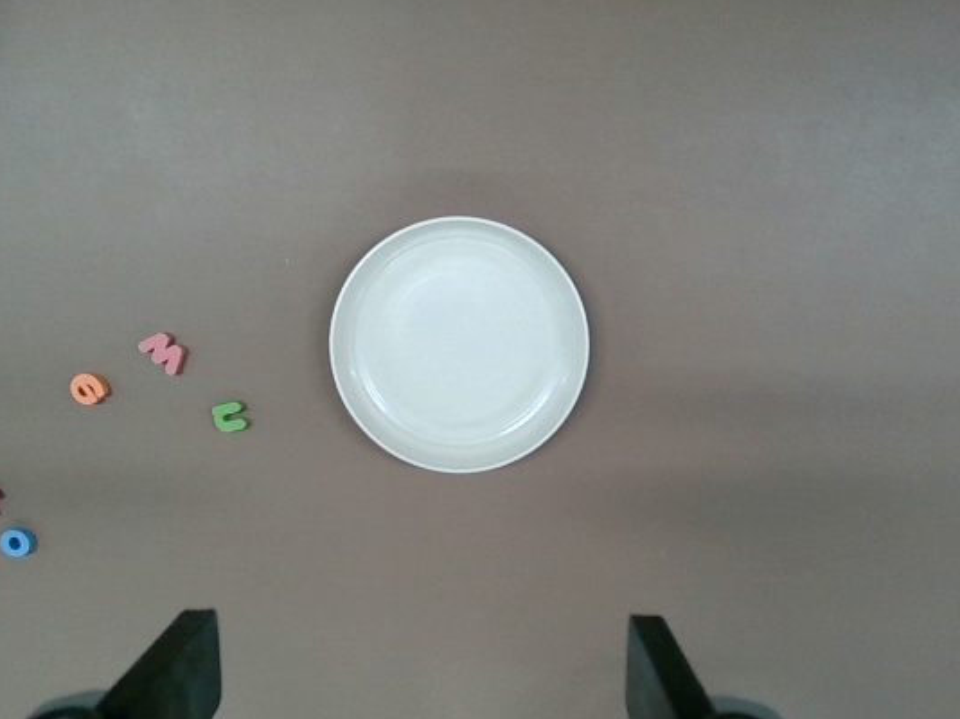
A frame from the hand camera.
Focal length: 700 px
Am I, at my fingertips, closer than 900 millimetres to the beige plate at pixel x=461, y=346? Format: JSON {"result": true}
